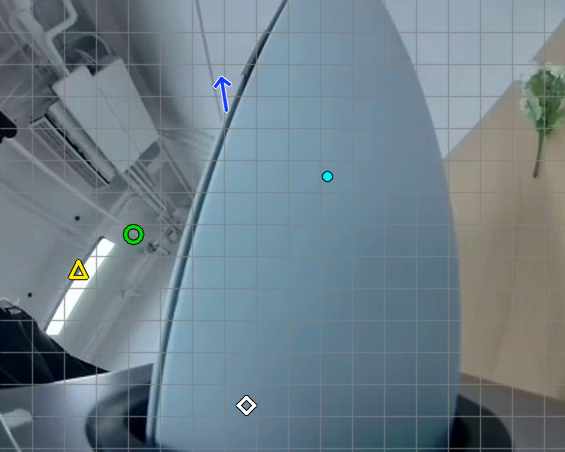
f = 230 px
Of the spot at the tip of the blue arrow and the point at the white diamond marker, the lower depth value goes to the point at the white diamond marker.
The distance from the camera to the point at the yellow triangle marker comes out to 1.9 metres.
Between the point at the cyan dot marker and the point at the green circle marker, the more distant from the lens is the point at the green circle marker.
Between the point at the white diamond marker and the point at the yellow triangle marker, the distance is 2.9 metres.
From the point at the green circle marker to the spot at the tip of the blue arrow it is 2.5 metres.
